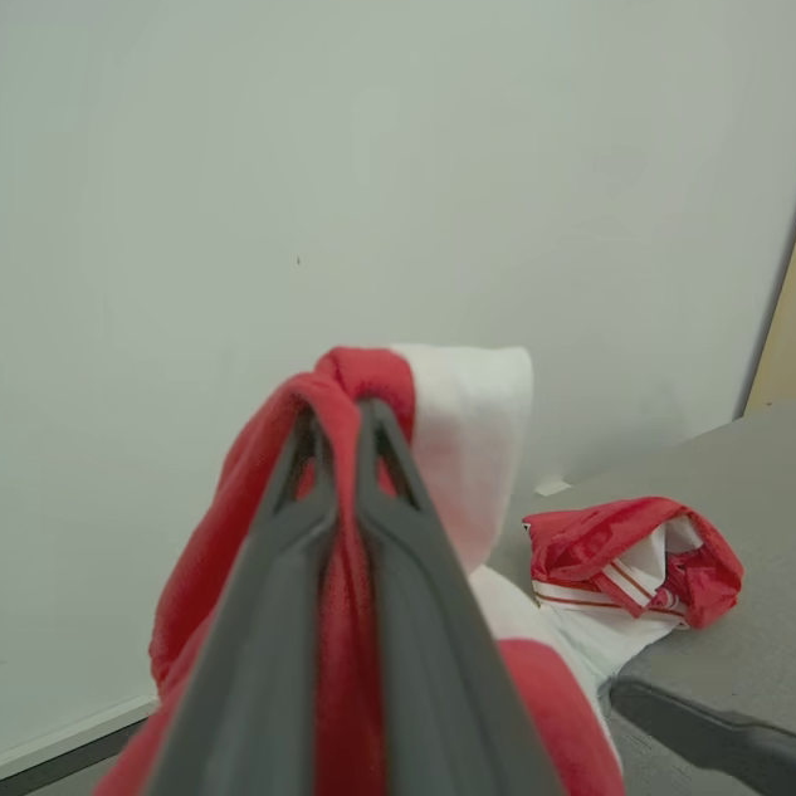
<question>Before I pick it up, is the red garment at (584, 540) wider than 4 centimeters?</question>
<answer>Yes.</answer>
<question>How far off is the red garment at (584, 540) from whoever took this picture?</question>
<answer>53.0 centimeters.</answer>
